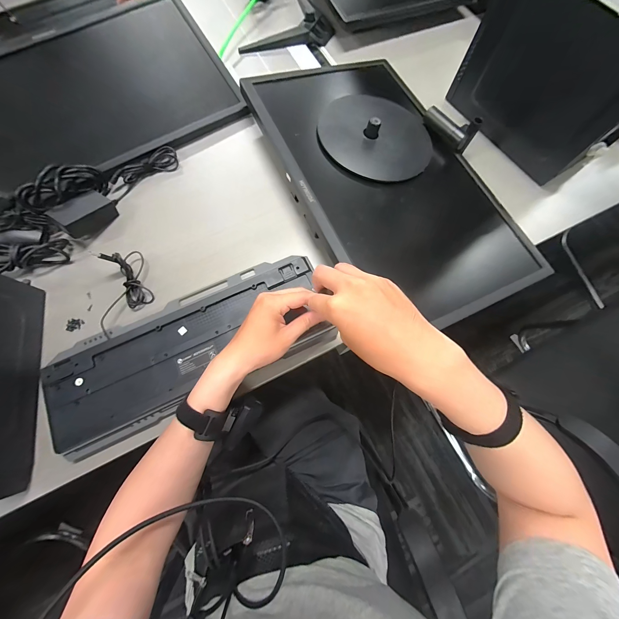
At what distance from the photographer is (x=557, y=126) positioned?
1.423 ft

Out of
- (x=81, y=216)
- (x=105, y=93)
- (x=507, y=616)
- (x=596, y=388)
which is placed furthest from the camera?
(x=596, y=388)

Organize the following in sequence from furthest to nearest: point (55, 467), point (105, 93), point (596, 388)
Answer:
1. point (596, 388)
2. point (105, 93)
3. point (55, 467)

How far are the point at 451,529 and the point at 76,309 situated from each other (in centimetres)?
129.8

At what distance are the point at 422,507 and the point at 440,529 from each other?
0.267 feet

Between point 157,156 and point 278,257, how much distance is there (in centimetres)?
31.7

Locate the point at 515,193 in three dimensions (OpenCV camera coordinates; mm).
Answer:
(393, -222, 503)

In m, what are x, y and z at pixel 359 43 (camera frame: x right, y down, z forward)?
(0.119, -0.634, 0.628)

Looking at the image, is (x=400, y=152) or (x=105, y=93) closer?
(x=400, y=152)

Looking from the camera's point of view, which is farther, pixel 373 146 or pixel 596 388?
pixel 596 388

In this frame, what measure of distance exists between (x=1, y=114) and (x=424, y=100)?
83.2 cm

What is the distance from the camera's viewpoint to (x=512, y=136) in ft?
1.638

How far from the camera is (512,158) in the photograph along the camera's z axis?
20.45 inches

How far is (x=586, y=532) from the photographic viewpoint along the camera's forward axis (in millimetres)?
243

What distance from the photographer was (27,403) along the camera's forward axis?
0.377 m

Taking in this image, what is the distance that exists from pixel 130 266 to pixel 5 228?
21.1 centimetres

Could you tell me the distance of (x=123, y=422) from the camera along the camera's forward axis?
366mm

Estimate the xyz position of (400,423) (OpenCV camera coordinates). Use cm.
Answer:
(38.4, 48.3, 111.5)

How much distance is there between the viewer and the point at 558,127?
0.432 metres

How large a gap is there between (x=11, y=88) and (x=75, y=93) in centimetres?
10.6

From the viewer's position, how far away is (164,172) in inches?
20.18

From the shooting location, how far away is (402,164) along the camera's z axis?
46.1 cm

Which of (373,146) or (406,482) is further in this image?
(406,482)
